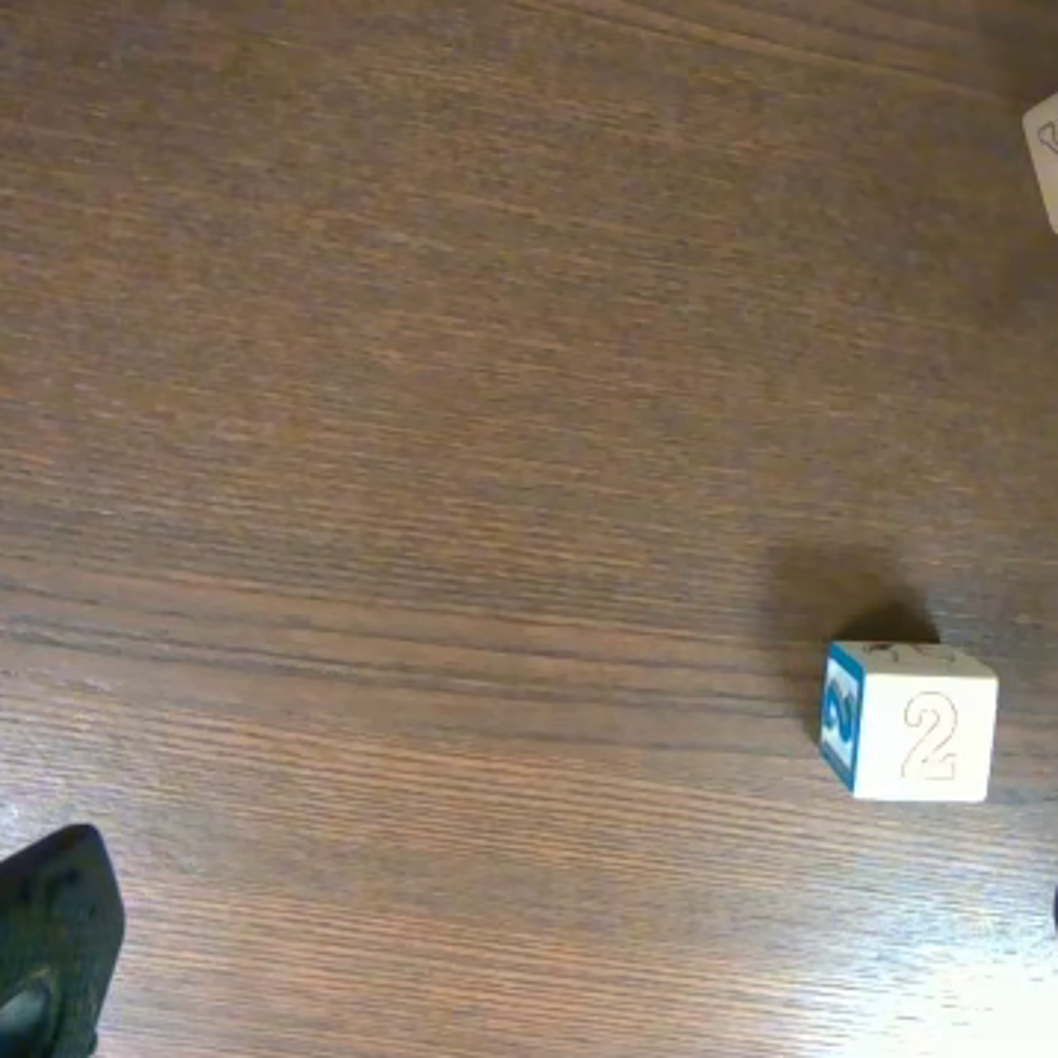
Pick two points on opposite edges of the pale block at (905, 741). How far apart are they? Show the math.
Actual size ≈ 3.5 cm
Edge pixels: (901, 803), (912, 646)
Size in the image = √((912 - 901)² + (803 - 646)²) = 157 px
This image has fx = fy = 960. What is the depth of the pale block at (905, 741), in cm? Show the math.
Depth = focal length · actual size / size in the image = 960 · 3.5 / 157 = 21.4 cm
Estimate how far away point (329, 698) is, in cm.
23.5
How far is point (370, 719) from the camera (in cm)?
23.6
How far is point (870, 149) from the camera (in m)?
0.23
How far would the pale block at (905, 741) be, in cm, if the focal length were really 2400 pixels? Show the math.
Depth = focal length · actual size / size in the image = 2400 · 3.5 / 157 = 53.5 cm
